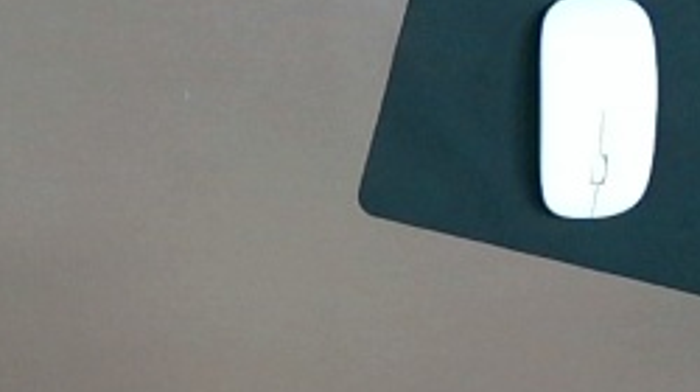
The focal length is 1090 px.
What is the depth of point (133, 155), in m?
0.551
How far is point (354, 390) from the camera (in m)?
0.581
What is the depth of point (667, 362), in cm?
58.8
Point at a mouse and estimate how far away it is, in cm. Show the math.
Location: (600, 57)
Edges: (541, 106), (656, 106)
Apparent size = 656 − 541 = 115 px
Physical size ≈ 5.9 cm
Depth = focal length × physical size ÷ apparent size = 1090 × 5.9 ÷ 115 = 55.9 cm
